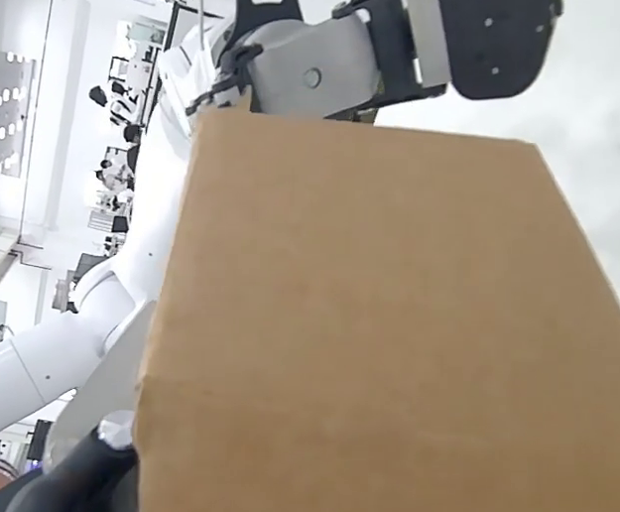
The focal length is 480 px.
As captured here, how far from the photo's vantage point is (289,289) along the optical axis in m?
0.08

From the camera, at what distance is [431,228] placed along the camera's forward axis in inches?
3.78

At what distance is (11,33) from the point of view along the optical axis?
252.44 inches

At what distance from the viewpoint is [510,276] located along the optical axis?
89 mm

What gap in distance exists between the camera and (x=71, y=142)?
6.71 m

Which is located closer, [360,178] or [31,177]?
[360,178]

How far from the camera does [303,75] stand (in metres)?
0.23

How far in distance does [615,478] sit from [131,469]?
7.2cm

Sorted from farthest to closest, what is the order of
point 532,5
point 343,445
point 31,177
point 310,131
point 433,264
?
point 31,177 > point 532,5 > point 310,131 > point 433,264 > point 343,445

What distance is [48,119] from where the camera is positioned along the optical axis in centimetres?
662.5

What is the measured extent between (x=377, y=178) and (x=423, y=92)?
141mm

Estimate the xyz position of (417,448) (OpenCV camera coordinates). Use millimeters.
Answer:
(14, 25, 65)

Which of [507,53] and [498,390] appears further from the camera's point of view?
[507,53]

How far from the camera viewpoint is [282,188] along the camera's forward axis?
0.10 m

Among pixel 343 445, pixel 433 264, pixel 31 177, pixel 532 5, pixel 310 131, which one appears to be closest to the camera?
pixel 343 445

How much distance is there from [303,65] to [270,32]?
0.05 m

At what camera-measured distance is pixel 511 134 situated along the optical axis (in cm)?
48.2

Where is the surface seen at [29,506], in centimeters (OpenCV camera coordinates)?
(-4.0, 3.6, 5.9)

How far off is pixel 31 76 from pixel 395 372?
8.28m

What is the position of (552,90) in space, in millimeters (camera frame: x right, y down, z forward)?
(200, -139, 450)

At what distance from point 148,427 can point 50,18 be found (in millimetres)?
8202

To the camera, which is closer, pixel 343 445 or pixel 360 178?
pixel 343 445

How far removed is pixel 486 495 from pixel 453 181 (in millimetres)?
66
